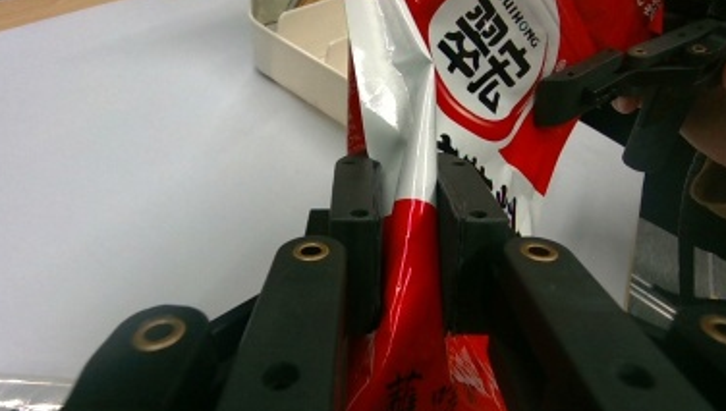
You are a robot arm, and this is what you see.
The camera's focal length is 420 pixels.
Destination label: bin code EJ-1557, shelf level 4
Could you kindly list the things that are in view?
In view are black gripper fingers, a red and white packet with dark lettering, a cream-coloured tray or box, and a white tabletop.

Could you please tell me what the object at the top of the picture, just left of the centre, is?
It is a cream-coloured, open tray or box.

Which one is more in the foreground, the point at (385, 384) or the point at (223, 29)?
The point at (385, 384)

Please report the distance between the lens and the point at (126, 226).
Around 9.8 inches

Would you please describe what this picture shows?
A black gripper is holding a shiny red and white packet above a white table, while another black gripper holds the packet from the right.

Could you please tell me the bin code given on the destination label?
EJ-1557

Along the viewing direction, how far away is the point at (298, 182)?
Around 11.9 inches

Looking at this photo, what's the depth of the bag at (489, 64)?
Around 6.1 inches

